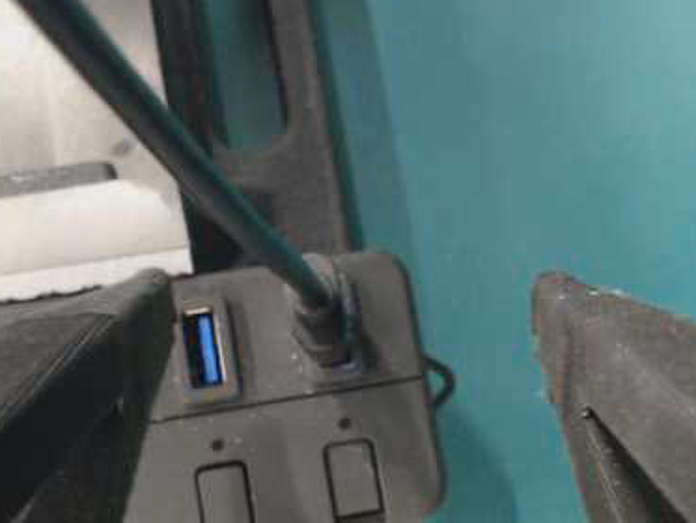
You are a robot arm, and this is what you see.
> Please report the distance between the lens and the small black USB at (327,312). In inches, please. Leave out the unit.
6.5
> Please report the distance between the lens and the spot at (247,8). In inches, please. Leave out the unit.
10.4
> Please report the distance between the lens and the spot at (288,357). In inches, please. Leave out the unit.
7.7
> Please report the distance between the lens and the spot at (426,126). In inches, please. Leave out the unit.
10.3
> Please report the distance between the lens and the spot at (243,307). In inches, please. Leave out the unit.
7.7
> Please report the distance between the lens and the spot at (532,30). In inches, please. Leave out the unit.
10.5
